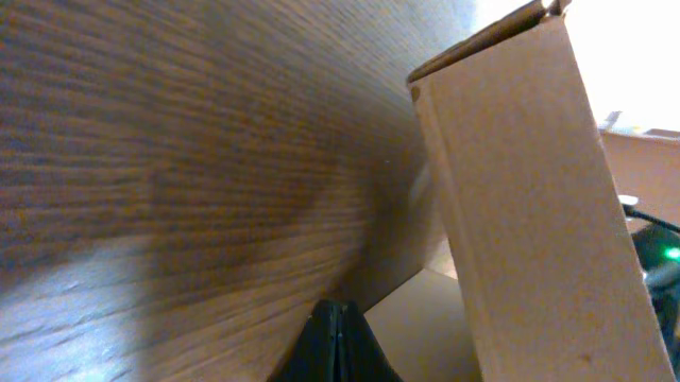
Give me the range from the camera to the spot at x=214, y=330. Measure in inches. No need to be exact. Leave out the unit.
4
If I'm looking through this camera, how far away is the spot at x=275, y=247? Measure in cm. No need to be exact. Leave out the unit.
12
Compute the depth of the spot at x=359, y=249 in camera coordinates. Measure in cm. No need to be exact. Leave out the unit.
18
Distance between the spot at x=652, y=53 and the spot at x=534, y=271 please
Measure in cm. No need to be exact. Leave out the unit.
51
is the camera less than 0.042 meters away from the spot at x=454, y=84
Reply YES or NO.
NO
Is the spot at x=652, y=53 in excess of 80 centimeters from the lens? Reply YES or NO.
NO
